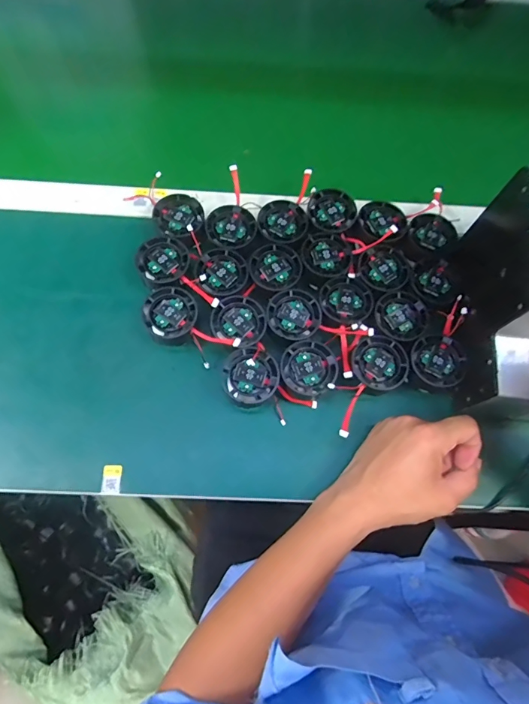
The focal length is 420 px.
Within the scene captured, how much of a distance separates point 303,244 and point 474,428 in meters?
0.237

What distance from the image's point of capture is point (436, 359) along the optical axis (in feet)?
1.313

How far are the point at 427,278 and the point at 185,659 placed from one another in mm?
407

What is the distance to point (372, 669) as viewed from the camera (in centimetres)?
25.1

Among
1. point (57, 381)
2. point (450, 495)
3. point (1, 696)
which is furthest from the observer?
point (1, 696)

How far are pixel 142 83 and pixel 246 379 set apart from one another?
86.67 inches

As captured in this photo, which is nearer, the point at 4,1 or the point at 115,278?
the point at 115,278

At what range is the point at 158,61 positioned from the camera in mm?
1925

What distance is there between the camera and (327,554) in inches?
13.23

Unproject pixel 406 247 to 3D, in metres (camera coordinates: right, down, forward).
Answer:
(0.149, -0.111, 0.444)

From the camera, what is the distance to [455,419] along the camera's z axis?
343 millimetres

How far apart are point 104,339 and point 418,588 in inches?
15.89

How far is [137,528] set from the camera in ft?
2.508

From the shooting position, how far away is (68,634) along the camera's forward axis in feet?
2.480

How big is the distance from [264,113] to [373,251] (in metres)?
1.455

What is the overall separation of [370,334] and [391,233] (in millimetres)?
114

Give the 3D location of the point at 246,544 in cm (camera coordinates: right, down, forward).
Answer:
(-2.0, 20.4, 44.7)

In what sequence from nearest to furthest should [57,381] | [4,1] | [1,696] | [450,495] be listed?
[450,495] → [57,381] → [1,696] → [4,1]

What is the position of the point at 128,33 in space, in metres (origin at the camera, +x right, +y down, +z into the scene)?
(-0.617, -1.452, 1.899)

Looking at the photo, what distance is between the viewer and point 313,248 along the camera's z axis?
17.25 inches

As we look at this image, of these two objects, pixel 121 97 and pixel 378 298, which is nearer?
pixel 378 298

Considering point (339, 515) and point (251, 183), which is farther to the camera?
point (251, 183)

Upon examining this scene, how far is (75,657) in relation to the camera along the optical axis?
716mm
